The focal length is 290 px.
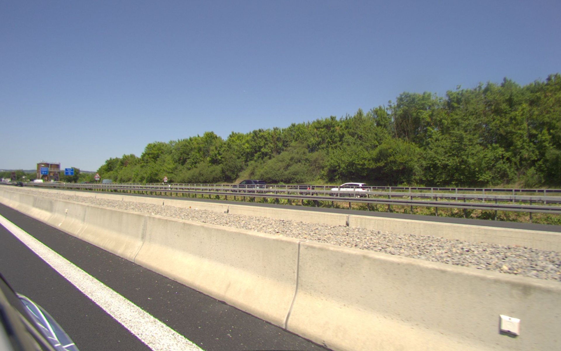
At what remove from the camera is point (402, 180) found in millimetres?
36972

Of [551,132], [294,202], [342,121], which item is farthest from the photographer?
[342,121]

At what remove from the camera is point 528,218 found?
14.9 metres

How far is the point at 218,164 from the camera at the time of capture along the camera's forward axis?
69055mm

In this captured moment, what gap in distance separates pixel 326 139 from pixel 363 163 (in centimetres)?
1427

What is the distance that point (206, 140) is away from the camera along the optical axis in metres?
75.9

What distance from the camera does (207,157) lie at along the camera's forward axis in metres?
72.9

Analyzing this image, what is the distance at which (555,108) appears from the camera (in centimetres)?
3048

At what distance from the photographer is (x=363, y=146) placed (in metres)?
44.0

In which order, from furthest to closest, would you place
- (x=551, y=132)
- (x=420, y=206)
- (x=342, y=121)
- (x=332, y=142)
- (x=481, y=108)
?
(x=342, y=121) → (x=332, y=142) → (x=481, y=108) → (x=551, y=132) → (x=420, y=206)

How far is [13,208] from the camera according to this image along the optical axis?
14.7 metres

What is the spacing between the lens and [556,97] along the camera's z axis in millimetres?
31060

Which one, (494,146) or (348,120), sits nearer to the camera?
(494,146)

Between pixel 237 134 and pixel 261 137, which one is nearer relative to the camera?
pixel 261 137

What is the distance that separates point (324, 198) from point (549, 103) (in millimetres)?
29211

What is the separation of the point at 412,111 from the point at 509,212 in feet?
89.6

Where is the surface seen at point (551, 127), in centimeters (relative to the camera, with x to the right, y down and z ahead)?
(2855, -475, 3022)

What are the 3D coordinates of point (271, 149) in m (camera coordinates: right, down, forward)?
(-0.97, -4.93, 58.57)

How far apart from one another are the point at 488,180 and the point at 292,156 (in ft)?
93.8

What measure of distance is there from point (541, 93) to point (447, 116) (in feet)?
30.7

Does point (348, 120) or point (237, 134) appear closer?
point (348, 120)

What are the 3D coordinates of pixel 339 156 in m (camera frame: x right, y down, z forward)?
(9.50, -2.69, 43.66)

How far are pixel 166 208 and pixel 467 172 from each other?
115 feet
